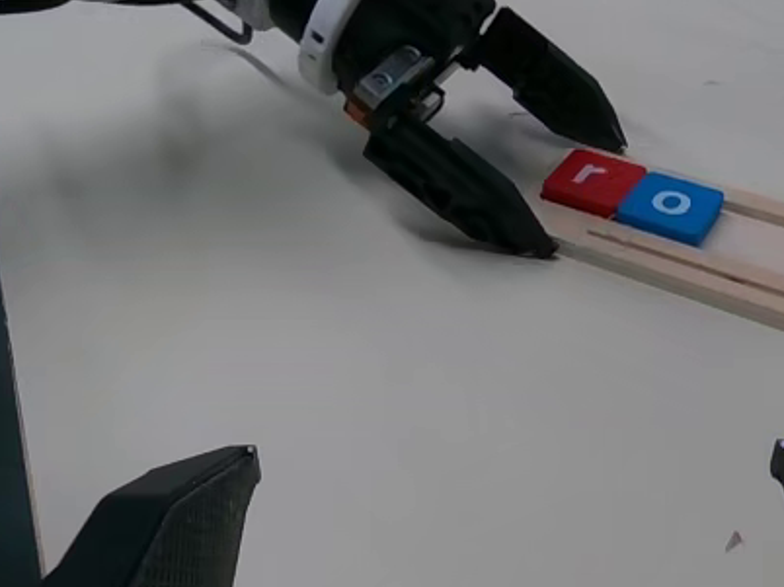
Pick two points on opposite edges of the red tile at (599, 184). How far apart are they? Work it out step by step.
True span ≈ 2.8 cm
Opposite edges: (556, 171), (629, 194)
Span in the image = √((629 − 556)² + (194 − 171)²) = 77 px
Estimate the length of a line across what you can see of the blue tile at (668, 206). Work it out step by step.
True span ≈ 3.1 cm
Opposite edges: (631, 194), (715, 221)
Span in the image = √((715 − 631)² + (221 − 194)²) = 88 px
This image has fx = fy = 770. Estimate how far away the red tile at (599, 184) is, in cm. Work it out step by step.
Distance = focal length × true span / span in the image = 770 × 2.8 / 77 = 28.0 cm
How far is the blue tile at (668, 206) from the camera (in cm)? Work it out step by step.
Distance = focal length × true span / span in the image = 770 × 3.1 / 88 = 27.1 cm
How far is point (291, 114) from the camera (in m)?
0.344
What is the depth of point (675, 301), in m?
0.253
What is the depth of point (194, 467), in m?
0.090
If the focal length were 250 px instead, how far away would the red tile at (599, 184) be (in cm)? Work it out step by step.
Distance = focal length × true span / span in the image = 250 × 2.8 / 77 = 9.1 cm
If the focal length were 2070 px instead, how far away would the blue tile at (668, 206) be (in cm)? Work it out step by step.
Distance = focal length × true span / span in the image = 2070 × 3.1 / 88 = 72.9 cm
